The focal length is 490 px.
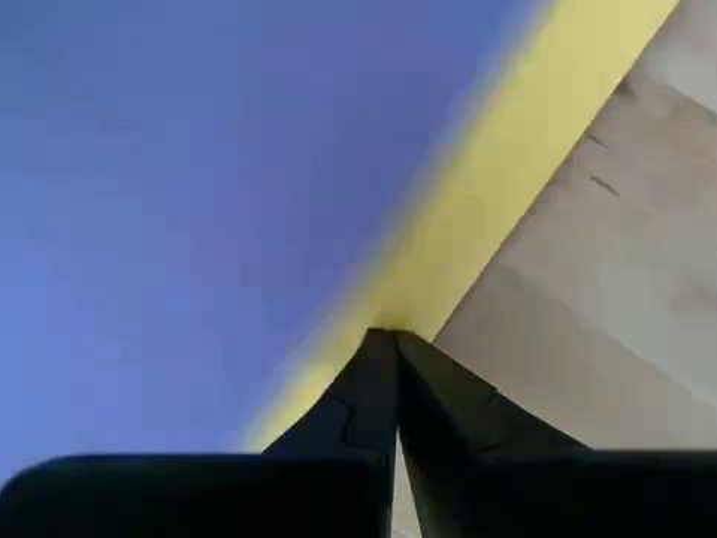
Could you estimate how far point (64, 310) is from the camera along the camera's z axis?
0.394ft

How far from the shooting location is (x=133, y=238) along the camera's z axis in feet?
0.37

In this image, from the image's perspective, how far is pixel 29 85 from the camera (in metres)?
0.11

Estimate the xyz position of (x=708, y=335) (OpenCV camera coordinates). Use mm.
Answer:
(71, 13, 97)

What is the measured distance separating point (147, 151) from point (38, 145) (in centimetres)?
2.8

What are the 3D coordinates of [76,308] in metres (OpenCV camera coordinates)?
(-0.070, 0.010, 0.119)

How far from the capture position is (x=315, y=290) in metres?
0.11

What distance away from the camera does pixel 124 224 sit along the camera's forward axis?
0.370ft

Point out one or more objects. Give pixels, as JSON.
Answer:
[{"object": "yellow strip", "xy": [478, 224]}]

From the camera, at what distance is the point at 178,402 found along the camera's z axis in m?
0.12

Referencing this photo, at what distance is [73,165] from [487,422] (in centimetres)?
10.6

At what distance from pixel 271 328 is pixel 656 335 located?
0.08m

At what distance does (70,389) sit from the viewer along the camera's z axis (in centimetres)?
12.5

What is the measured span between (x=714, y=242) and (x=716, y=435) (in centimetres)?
4.0

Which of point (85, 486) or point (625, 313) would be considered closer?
point (85, 486)

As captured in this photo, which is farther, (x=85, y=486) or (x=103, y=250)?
(x=103, y=250)

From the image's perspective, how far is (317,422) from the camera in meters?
0.06
